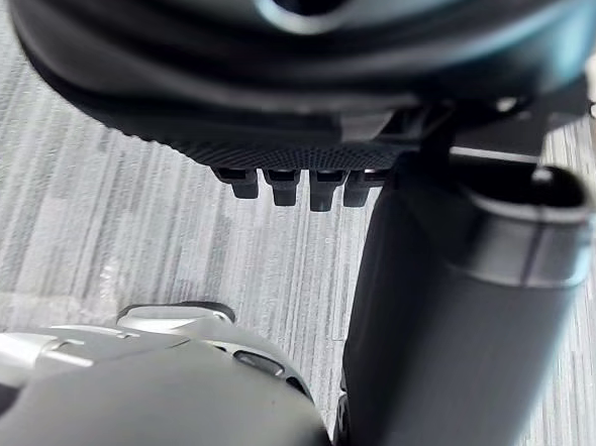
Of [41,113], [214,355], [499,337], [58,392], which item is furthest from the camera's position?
[41,113]

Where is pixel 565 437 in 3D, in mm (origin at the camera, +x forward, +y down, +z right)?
(960, 746, 930)

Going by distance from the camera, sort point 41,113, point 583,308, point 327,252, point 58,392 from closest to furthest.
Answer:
point 58,392 < point 41,113 < point 327,252 < point 583,308

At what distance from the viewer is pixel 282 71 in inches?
1.71

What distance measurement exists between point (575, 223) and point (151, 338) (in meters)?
0.175

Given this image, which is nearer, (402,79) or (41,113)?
(402,79)

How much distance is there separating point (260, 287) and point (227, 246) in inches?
4.08

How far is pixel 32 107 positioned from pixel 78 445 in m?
0.633

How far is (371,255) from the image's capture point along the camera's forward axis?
55mm

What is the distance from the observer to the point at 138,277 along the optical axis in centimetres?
52.2

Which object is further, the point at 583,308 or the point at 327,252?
the point at 583,308

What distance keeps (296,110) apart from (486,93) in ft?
0.091

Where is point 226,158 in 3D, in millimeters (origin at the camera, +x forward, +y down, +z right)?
(77, -16, -18)

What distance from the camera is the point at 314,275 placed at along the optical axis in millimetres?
661

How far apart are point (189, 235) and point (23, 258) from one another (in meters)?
0.239

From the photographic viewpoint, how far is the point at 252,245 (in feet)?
2.010

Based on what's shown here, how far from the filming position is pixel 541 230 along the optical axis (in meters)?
0.036

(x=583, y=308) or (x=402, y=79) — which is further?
(x=583, y=308)

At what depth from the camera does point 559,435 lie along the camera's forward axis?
3.098ft

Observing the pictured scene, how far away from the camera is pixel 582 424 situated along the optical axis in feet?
3.361

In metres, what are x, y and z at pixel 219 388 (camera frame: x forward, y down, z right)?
(0.096, 0.054, -0.025)

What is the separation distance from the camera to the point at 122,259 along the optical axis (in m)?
0.514

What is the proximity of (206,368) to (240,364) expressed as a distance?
0.148ft
